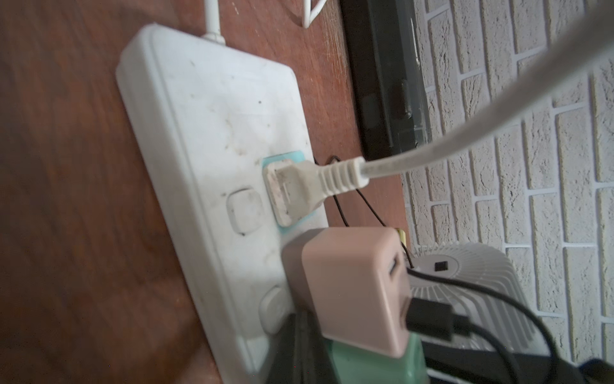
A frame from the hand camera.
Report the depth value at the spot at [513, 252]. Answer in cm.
51.1 centimetres.
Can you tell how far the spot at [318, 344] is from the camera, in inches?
2.8 inches.
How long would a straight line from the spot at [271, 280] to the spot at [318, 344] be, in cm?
3.0 centimetres.
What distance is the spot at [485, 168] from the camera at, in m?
0.506 metres.
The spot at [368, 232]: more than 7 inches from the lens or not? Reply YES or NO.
NO.
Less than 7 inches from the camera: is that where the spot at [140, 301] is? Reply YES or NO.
YES.
